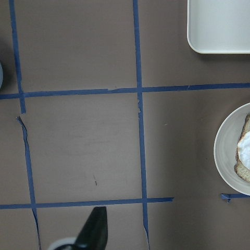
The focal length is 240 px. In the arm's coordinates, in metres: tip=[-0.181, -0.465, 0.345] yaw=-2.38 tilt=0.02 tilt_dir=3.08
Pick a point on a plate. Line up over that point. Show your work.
Plate: pixel (223, 151)
Spot straight below the gripper: (163, 132)
Error right in the picture ≈ 0.128 m
Error up in the picture ≈ -0.042 m
Picture right, in the arm's axes = (cos(yaw), sin(yaw)) = (cos(-2.38), sin(-2.38)) = (-0.724, -0.690)
Picture up, in the arm's axes = (-sin(yaw), cos(yaw)) = (0.690, -0.724)
Move = error right * picture right + error up * picture up = 0.128 * (-0.724, -0.690) + (-0.042) * (0.690, -0.724) = (-0.122, -0.058) m
Goal = tip + move = (-0.181, -0.465) + (-0.122, -0.058) = (-0.303, -0.523) m
Length of the move = sqrt((-0.122)^2 + (-0.058)^2) = 0.135 m
Lined up before moving (within 0.02 m)? 0.135 >= 0.02, so no
